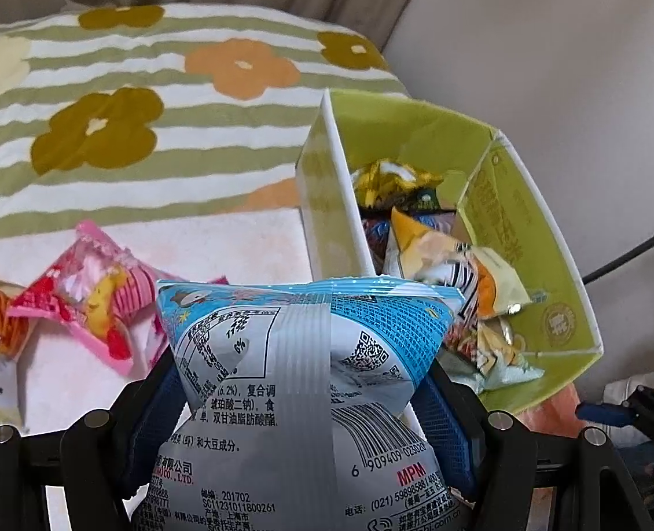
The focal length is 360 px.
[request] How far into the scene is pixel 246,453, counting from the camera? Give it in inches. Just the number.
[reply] 2.6
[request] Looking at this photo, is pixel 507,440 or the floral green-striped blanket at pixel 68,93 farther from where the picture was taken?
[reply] floral green-striped blanket at pixel 68,93
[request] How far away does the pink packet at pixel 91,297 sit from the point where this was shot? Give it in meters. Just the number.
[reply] 0.201
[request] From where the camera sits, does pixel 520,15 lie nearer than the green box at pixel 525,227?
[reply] No
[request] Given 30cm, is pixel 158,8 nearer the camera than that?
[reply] No
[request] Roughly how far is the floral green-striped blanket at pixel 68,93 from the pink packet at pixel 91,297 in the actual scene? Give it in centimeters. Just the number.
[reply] 66.6
